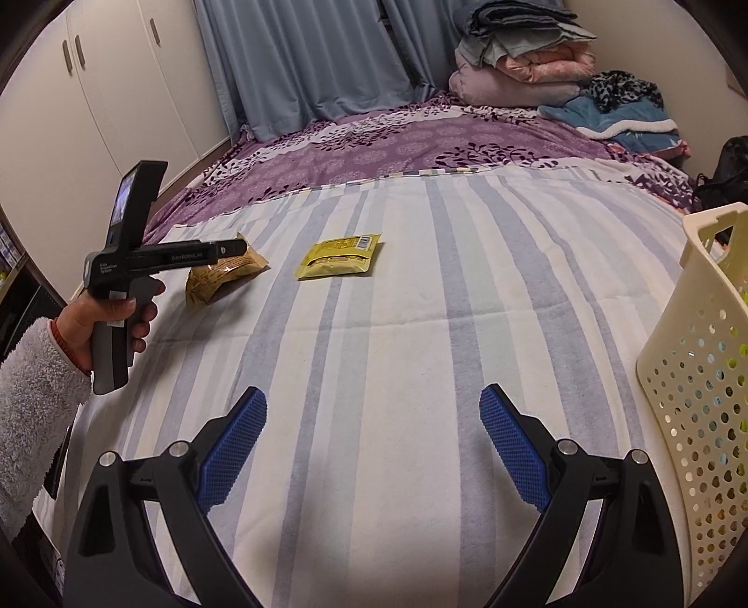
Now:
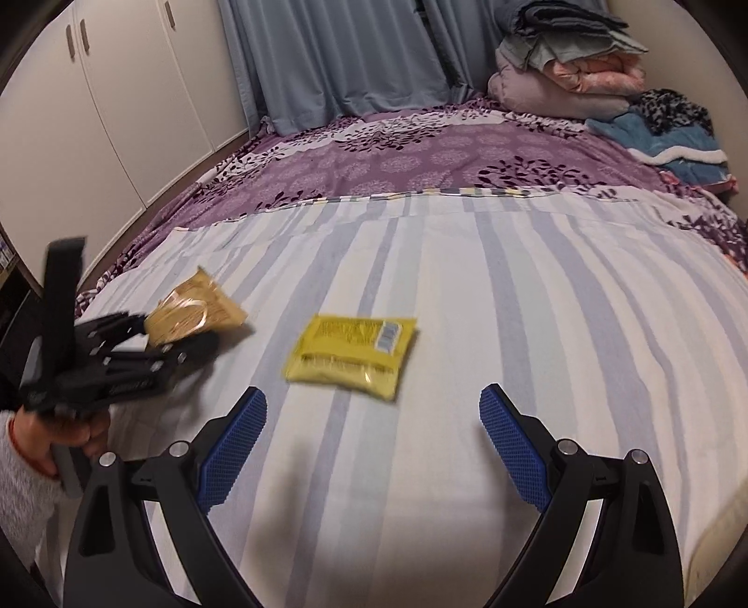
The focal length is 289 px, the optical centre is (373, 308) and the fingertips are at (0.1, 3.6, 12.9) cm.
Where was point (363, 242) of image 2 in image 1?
[343, 205]
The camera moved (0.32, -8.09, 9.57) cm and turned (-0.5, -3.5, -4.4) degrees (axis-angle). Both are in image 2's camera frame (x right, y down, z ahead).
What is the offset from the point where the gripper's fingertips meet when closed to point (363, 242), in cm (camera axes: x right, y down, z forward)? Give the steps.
In image 1: (343, 205)
Lens distortion: too large to triangulate
Depth by eye ≈ 28.7 cm
Right of the camera = (x - centre x) · depth / focal length = (363 - 373) · 28.7 / 289 = -1.0 cm
Down from the camera = (y - centre y) · depth / focal length = (242 - 308) · 28.7 / 289 = -6.6 cm
Offset = (right, down, depth) - fingertips = (-1.0, -6.6, 28.7) - (0.1, 3.6, 12.9) = (-1.1, -10.2, 15.8) cm
If I closed now, would that point be between the fingertips? no
